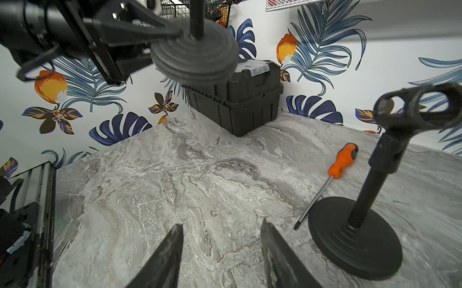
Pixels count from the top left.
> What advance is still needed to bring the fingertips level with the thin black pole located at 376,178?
0.091 metres
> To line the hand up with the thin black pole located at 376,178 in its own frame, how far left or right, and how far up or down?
0.179 metres to the right, then 0.034 metres down
